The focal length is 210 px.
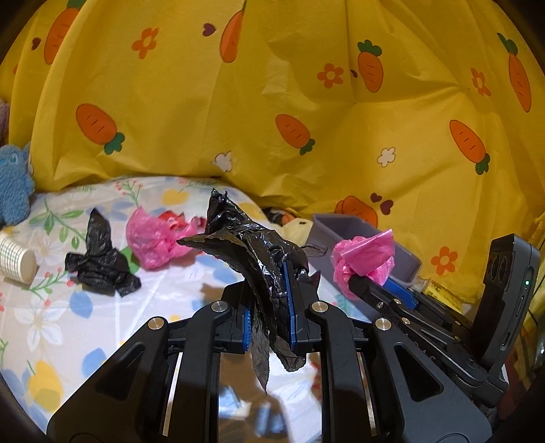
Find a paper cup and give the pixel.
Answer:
(15, 262)

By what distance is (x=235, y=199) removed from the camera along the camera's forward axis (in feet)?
1.630

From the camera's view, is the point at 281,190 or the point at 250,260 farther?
the point at 281,190

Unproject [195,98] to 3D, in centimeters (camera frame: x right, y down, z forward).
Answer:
(-15.5, -24.4, 36.0)

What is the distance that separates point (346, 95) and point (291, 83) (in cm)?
19.0

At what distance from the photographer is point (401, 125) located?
483 mm

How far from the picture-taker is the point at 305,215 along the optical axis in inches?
29.57

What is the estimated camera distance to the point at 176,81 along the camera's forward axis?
1.083 feet

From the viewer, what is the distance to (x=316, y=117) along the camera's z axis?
0.588 m

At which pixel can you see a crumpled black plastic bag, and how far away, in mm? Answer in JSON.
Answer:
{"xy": [252, 245], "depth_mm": 107}

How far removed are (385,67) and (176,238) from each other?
642 millimetres

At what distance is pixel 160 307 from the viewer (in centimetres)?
21.9

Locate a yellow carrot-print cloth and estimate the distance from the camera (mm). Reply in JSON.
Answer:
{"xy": [273, 102], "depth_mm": 529}

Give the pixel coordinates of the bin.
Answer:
[361,232]

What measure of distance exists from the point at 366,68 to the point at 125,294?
744mm

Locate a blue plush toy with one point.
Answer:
(14, 191)

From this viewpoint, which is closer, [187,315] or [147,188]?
[187,315]

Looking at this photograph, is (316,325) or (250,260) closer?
(316,325)

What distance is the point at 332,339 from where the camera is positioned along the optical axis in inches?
2.37

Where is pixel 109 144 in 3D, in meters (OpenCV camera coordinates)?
(-0.402, -0.181, 0.380)

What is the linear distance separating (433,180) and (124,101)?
2.670 feet

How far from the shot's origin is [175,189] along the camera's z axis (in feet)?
1.496
